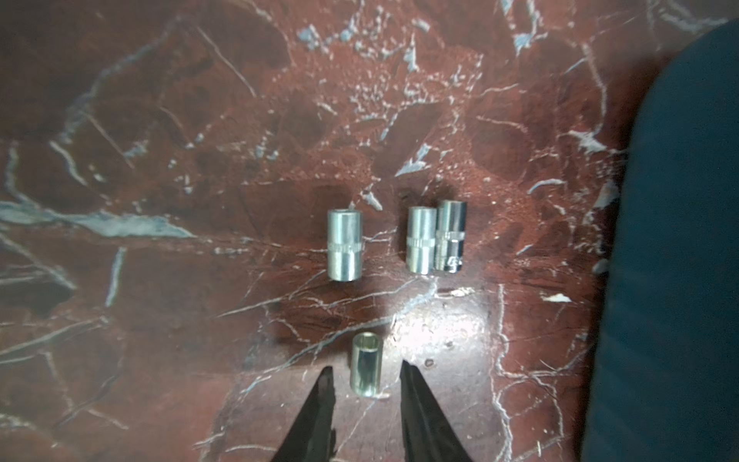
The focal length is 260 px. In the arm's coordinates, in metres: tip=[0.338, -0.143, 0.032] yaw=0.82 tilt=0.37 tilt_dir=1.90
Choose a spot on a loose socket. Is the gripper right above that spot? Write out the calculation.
Loose socket: at (366, 370)
Spot straight below the gripper: (366, 366)
Error right in the picture: about 0.000 m
Error up in the picture: about -0.001 m
Picture right, in the arm's axes = (cos(yaw), sin(yaw)) = (cos(0.82), sin(0.82)) = (0.682, 0.731)
Picture up, in the arm's axes = (-sin(yaw), cos(yaw)) = (-0.731, 0.682)
Move = error right * picture right + error up * picture up = 0.000 * (0.682, 0.731) + (-0.001) * (-0.731, 0.682) = (0.001, -0.001) m
Target = tip + move = (0.338, -0.143) + (0.001, -0.001) = (0.339, -0.144) m
Distance to move = sqrt(0.001^2 + (-0.001)^2) = 0.001 m
Lined up (within 0.02 m)? 0.001 < 0.02, so yes
